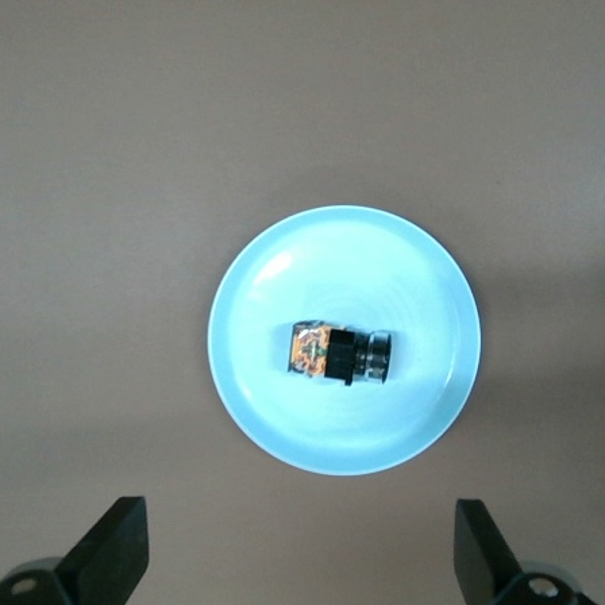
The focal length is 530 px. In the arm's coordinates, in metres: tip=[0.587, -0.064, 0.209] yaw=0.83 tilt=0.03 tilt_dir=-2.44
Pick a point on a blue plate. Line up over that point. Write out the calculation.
Blue plate: pixel (262, 390)
Spot straight below the gripper: (328, 391)
Error right in the picture ~ -0.048 m
Error up in the picture ~ 0.001 m
Picture right, in the arm's axes = (cos(yaw), sin(yaw)) = (cos(0.83), sin(0.83)) = (0.675, 0.738)
Picture up, in the arm's axes = (-sin(yaw), cos(yaw)) = (-0.738, 0.675)
Move = error right * picture right + error up * picture up = -0.048 * (0.675, 0.738) + 0.001 * (-0.738, 0.675) = (-0.033, -0.035) m
Goal = tip + move = (0.587, -0.064) + (-0.033, -0.035) = (0.554, -0.099) m
Length of the move = sqrt((-0.033)**2 + (-0.035)**2) = 0.048 m
Lined up before moving (within 0.02 m)? 0.048 >= 0.02, so no
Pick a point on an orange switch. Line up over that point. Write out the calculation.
Orange switch: pixel (339, 353)
Spot straight below the gripper: (328, 391)
Error right in the picture ~ 0.009 m
Error up in the picture ~ 0.031 m
Picture right, in the arm's axes = (cos(yaw), sin(yaw)) = (cos(0.83), sin(0.83)) = (0.675, 0.738)
Picture up, in the arm's axes = (-sin(yaw), cos(yaw)) = (-0.738, 0.675)
Move = error right * picture right + error up * picture up = 0.009 * (0.675, 0.738) + 0.031 * (-0.738, 0.675) = (-0.017, 0.028) m
Goal = tip + move = (0.587, -0.064) + (-0.017, 0.028) = (0.570, -0.036) m
Length of the move = sqrt((-0.017)**2 + 0.028**2) = 0.033 m
Lined up before moving (within 0.02 m)? 0.033 >= 0.02, so no
